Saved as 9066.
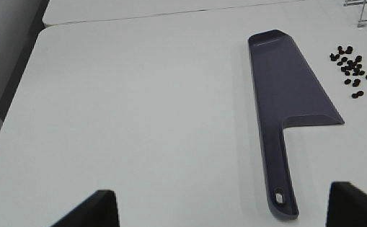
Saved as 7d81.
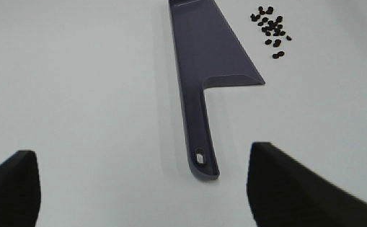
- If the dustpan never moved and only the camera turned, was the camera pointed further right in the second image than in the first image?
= yes
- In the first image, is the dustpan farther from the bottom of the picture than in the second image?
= no
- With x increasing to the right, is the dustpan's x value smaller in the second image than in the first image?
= yes
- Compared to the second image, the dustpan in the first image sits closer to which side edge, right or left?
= right
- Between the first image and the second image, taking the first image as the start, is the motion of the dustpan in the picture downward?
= no
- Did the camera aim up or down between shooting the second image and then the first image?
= up
